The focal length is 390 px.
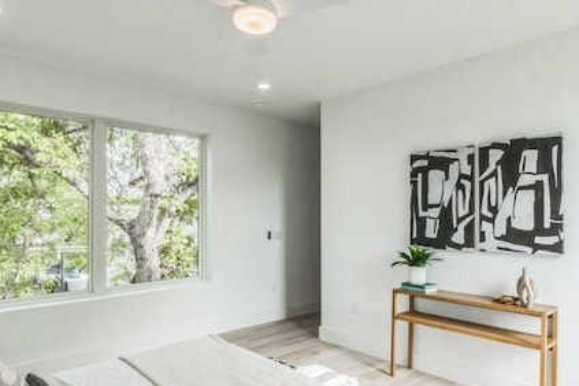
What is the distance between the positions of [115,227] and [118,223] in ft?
0.16

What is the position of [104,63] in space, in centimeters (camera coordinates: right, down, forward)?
(-151, -105, 331)

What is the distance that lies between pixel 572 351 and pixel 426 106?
2.15 m

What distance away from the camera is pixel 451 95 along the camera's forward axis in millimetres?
3277

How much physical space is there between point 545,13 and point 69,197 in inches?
153

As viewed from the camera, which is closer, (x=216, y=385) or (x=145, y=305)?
(x=216, y=385)

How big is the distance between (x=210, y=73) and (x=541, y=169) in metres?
2.71

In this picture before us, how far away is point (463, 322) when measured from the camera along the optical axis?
9.73 ft

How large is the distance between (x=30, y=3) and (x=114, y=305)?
247cm

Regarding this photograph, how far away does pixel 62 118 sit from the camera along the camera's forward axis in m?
3.58

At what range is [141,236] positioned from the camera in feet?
13.1

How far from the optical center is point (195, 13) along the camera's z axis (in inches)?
98.5

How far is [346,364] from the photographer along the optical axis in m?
3.40

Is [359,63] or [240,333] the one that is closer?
[359,63]

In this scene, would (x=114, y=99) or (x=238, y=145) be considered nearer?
(x=114, y=99)

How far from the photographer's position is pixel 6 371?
1.23 metres

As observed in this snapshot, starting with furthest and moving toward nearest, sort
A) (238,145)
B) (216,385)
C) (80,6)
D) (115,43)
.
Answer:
(238,145), (115,43), (80,6), (216,385)

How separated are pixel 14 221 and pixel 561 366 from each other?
4299 mm

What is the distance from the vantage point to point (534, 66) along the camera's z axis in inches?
112

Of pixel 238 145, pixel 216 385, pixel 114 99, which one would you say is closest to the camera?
pixel 216 385

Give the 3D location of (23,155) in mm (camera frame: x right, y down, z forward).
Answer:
(-2240, -307, 3367)

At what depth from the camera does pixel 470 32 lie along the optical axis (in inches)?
107

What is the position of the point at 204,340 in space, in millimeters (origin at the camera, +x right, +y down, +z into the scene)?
(-515, 901, 2327)
